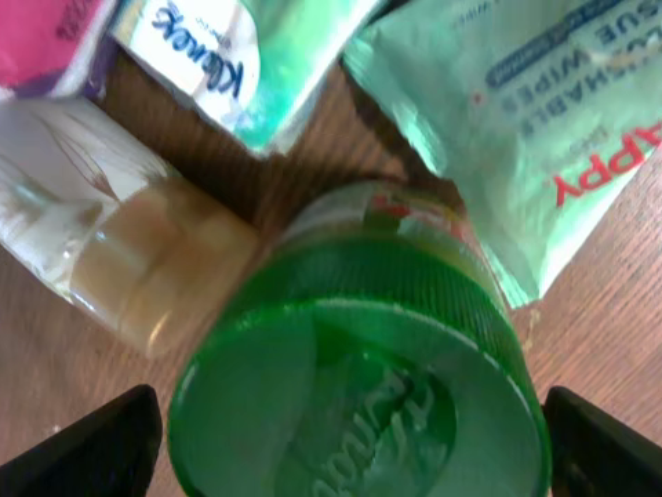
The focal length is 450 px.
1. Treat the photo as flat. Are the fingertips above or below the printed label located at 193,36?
The fingertips appear below the printed label located at 193,36 in the photo.
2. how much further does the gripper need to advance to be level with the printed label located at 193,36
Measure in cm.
4.7 cm ahead.
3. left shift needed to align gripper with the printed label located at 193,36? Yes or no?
Yes
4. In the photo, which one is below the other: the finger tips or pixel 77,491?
In the photo, pixel 77,491 is below the finger tips.
